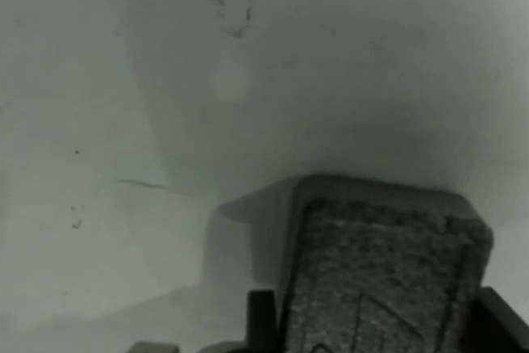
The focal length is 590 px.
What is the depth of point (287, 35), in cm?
16.1
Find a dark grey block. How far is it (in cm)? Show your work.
Location: (391, 245)
Edges: (283, 303), (461, 329)
Apparent span = sqrt((461 - 283)^2 + (329 - 303)^2) = 180 px
Actual span ≈ 4.6 cm
Distance from the camera = focal length * actual span / apparent span = 590 * 4.6 / 180 = 15.1 cm
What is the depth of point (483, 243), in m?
0.147
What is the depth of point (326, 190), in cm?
15.7
